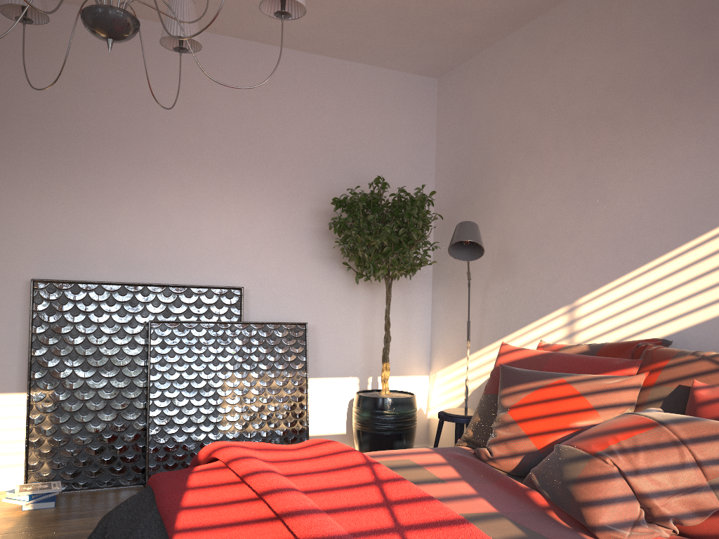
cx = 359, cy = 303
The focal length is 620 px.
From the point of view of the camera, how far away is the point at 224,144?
415 centimetres

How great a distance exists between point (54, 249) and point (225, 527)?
2654mm

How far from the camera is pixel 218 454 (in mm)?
2161

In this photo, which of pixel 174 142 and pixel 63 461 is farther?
pixel 174 142

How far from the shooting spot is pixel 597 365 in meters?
2.67

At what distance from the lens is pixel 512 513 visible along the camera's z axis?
74.0 inches

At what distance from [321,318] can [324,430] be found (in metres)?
0.80

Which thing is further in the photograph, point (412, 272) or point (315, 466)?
point (412, 272)

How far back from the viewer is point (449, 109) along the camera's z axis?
4651 millimetres

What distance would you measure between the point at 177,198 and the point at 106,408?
1.38 meters

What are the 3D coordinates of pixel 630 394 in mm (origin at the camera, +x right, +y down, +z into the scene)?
(1060, 353, 2429)

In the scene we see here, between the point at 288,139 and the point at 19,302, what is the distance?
2.01 metres

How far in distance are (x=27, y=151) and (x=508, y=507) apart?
335 cm

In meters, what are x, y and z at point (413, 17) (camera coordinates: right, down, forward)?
(0.33, -1.75, 3.81)

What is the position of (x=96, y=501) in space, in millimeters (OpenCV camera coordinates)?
(-1473, 1108, 3483)

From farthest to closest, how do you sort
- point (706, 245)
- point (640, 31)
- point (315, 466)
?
point (640, 31) > point (706, 245) > point (315, 466)

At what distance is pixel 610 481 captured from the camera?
5.79 ft

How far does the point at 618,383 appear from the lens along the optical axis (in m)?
2.46

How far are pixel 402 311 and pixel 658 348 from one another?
7.44 feet

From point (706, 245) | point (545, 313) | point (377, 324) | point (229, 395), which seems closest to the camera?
point (706, 245)

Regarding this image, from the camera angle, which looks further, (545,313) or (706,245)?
(545,313)

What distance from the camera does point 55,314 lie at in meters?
3.66

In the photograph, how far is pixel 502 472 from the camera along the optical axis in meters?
2.42
